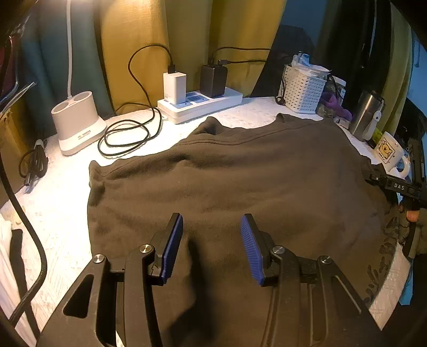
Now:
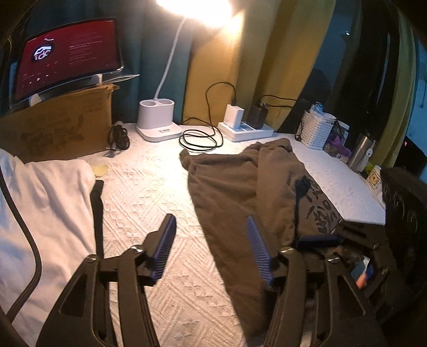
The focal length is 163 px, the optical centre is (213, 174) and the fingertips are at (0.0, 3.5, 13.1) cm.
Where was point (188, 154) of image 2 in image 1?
[95, 168]
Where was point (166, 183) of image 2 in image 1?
[75, 219]
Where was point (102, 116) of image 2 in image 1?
[8, 149]
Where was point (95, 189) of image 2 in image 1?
[13, 244]
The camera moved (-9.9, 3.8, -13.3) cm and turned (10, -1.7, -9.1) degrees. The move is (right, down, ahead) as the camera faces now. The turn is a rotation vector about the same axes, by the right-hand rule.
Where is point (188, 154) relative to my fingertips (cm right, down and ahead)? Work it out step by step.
Same point in image 1: (95, 168)
Lens distortion: too large to triangulate
Estimated depth ≈ 30.1 cm
Right of the camera = (x - centre x) * depth / focal length = (188 - 213) * 30.1 / 163 = -4.6 cm
Down from the camera = (y - centre y) * depth / focal length = (154 - 174) * 30.1 / 163 = -3.7 cm
From the fingertips = (right, down, depth) - fingertips = (-4.6, -3.7, 30.1) - (0.0, 3.5, 13.1) = (-4.6, -7.2, 17.0) cm
If I closed now, would that point be between the fingertips? no
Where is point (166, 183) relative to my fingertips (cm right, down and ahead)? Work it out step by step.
Same point in image 1: (75, 219)
Lens distortion: too large to triangulate
Estimated depth ≈ 25.5 cm
Right of the camera = (x - centre x) * depth / focal length = (166 - 213) * 25.5 / 163 = -7.4 cm
Down from the camera = (y - centre y) * depth / focal length = (183 - 174) * 25.5 / 163 = 1.4 cm
From the fingertips = (right, down, depth) - fingertips = (-7.4, 1.4, 25.5) - (0.0, 3.5, 13.1) = (-7.4, -2.1, 12.4) cm
If I closed now, would that point be between the fingertips? no
